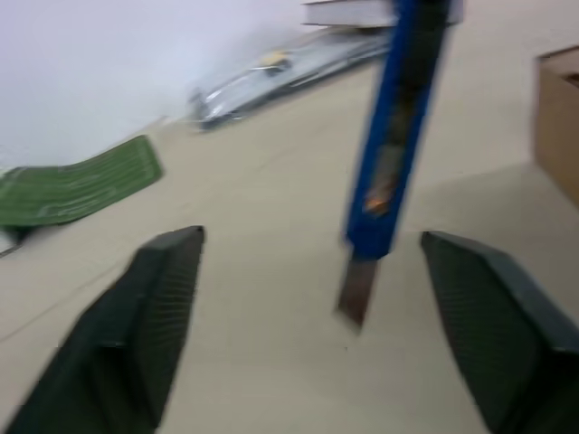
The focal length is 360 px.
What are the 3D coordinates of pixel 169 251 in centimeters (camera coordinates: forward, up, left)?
(7.5, -0.7, 2.5)

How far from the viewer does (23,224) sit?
1.263 feet

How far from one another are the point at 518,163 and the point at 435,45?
0.505 feet

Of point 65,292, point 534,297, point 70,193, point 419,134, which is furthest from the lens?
point 70,193

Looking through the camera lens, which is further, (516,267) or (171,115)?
(171,115)

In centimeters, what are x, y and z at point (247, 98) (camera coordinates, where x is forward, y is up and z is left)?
(50.1, 16.9, 5.8)

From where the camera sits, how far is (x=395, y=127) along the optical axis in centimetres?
9.9

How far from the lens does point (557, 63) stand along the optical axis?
0.167 meters

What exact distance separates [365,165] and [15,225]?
43.0 centimetres

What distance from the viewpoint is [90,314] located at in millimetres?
62

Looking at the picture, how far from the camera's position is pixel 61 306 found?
266 mm

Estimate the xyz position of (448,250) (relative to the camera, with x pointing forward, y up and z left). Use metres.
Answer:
(0.088, -0.008, -0.039)

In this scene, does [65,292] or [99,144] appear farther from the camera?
[99,144]

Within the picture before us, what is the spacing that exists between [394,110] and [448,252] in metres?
0.041

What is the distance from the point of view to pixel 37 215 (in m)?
0.379

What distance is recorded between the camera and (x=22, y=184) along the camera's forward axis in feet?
1.499

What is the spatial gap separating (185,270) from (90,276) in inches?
9.89

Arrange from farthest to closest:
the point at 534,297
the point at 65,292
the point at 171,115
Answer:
the point at 171,115 → the point at 65,292 → the point at 534,297

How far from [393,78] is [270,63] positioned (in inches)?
18.40

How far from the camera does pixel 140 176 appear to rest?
0.463 m

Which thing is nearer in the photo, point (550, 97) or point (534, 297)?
point (534, 297)

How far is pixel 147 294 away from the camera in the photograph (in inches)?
2.54

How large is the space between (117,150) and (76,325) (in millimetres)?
568
